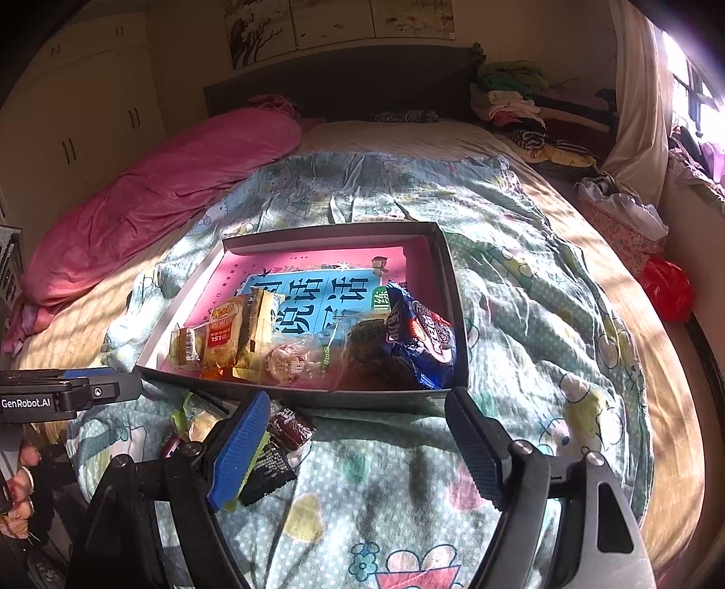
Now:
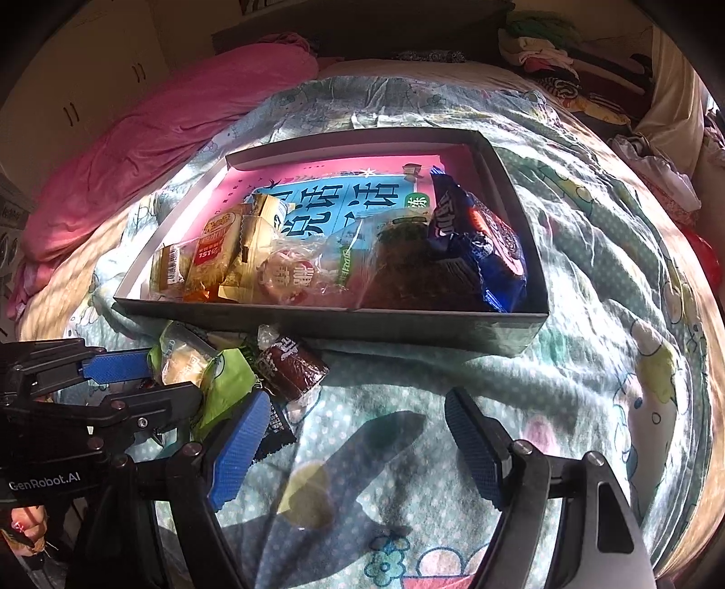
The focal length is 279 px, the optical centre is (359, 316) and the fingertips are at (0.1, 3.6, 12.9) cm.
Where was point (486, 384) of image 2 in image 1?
[428, 436]
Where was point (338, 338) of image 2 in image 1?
[323, 408]
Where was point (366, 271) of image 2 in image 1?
[341, 362]
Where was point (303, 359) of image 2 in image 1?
[299, 423]
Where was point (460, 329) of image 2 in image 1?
[405, 401]
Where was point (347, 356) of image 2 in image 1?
[329, 420]
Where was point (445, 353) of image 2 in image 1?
[397, 416]
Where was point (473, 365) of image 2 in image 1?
[417, 424]
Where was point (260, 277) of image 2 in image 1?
[266, 366]
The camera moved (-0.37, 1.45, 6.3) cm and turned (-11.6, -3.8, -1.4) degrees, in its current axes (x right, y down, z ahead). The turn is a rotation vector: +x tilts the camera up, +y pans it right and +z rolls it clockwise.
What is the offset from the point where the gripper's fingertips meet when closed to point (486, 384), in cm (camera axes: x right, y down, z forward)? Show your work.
Same point in image 1: (428, 436)
Lens distortion: too large to triangulate
Estimated depth ≈ 12.2 cm
Right of the camera ≈ 6.2 cm
Down from the camera ≈ 3.3 cm
From the fingertips = (right, down, depth) - fingertips = (6.2, 3.3, 12.2) - (0.1, 3.6, 12.9) = (6.1, -0.3, -0.7) cm
If I closed now, would that point be between the fingertips? no
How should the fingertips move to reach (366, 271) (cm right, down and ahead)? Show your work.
Same point in image 1: (341, 362)
Lens distortion: small
With the camera's turn undone = (341, 362) rotated by (11.6, 3.8, 1.4) degrees = (359, 305)
Shift in y = 305 - 271 = 34 px
Pixels from centre = 305 - 316 = -11 px
Depth = (focal length × move down - pixels from centre × move ahead) / shift = (279 × 1.45 - (-11) × 6.3) / 34 = (404.55 - (-69.3)) / 34 = 473.85 / 34 = 13.9 cm
Right of the camera = (x - centre x) × depth / focal length = (366 - 359) × 13.9 / 279 = 0.3 cm
Down from the camera = (y - centre y) × depth / focal length = (271 - 316) × 13.9 / 279 = -2.2 cm
From the fingertips = (right, down, depth) - fingertips = (0.3, -2.2, 13.9) - (0.1, 3.6, 12.9) = (0.2, -5.8, 1.0) cm
If I closed now, would that point be between the fingertips? no
